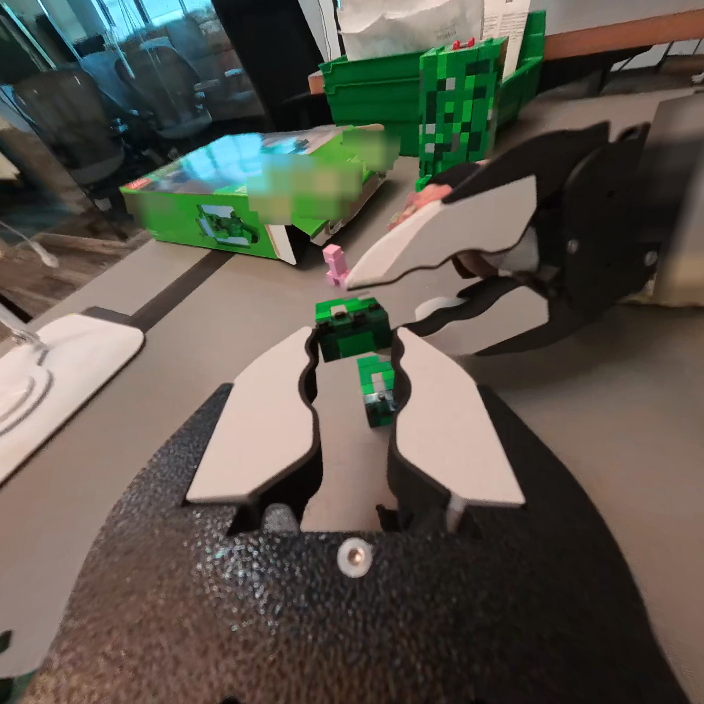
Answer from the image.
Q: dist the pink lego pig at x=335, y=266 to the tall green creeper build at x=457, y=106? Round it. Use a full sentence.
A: As the crow flies, the pink lego pig at x=335, y=266 to the tall green creeper build at x=457, y=106 is 18 cm.
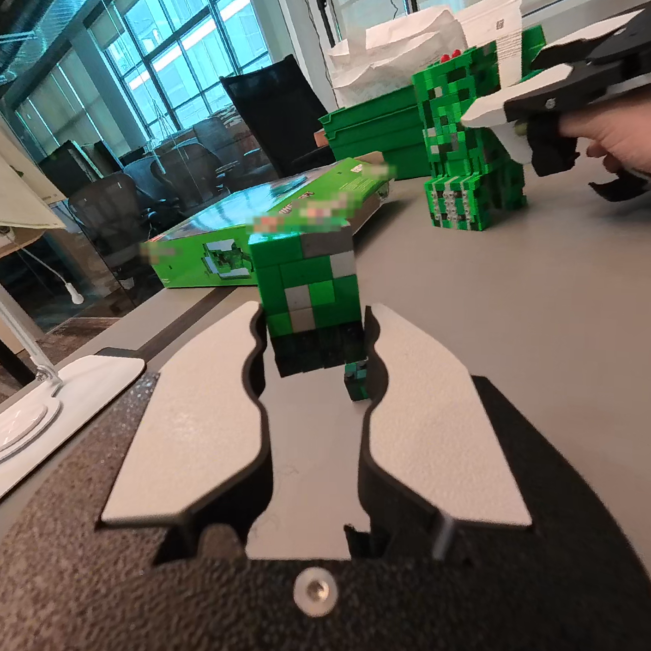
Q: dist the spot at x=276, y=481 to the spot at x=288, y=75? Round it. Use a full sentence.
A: As the crow flies, the spot at x=276, y=481 to the spot at x=288, y=75 is 171 cm.
